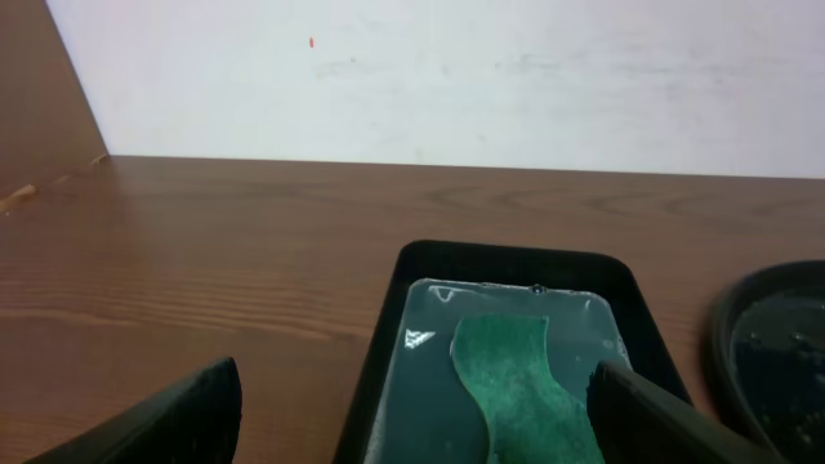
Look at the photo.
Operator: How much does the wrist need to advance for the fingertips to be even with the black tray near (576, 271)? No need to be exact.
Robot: Roughly 23 centimeters
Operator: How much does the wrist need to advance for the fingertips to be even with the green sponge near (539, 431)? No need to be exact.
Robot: Roughly 8 centimeters
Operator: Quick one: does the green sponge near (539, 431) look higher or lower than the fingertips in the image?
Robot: Lower
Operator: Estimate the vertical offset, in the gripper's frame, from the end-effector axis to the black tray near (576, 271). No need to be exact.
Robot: Down 11 centimeters
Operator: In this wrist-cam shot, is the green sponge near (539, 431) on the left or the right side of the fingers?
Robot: Right
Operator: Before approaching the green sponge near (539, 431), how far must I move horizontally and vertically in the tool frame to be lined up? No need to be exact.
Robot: Right 7 centimeters and down 12 centimeters
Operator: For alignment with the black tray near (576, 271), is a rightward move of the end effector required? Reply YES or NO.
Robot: YES
